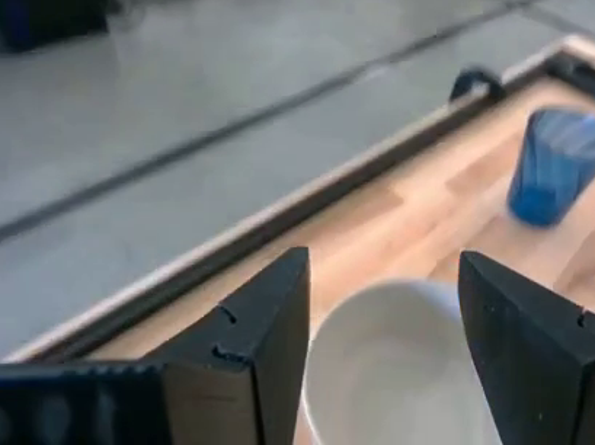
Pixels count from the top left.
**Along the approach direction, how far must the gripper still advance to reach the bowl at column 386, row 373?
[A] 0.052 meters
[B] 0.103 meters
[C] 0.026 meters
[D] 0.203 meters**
D

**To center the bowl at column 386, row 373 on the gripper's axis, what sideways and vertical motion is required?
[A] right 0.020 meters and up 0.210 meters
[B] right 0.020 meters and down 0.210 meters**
B

